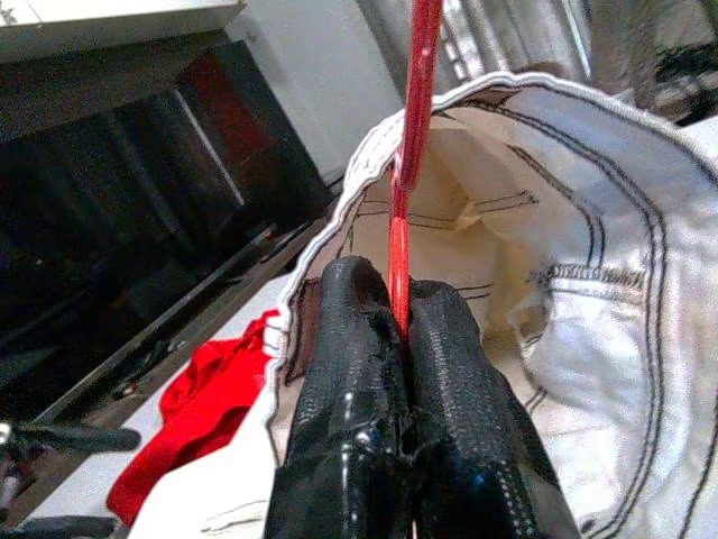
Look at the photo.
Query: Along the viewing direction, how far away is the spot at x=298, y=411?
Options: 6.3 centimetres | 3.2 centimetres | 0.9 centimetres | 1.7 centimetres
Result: 6.3 centimetres
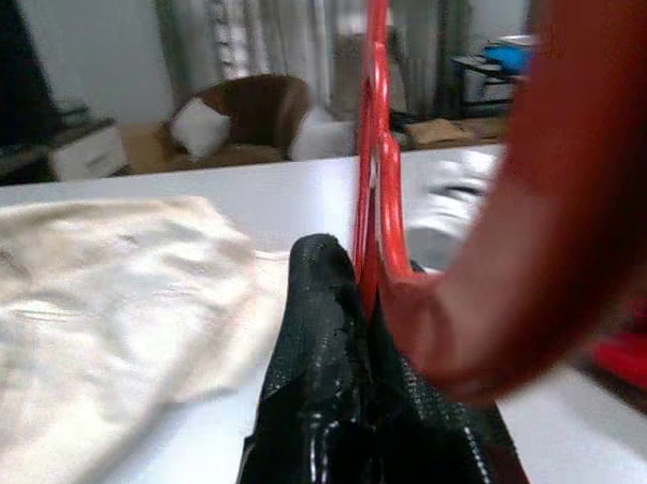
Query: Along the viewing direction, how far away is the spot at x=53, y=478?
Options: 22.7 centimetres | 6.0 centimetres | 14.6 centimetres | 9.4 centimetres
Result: 22.7 centimetres
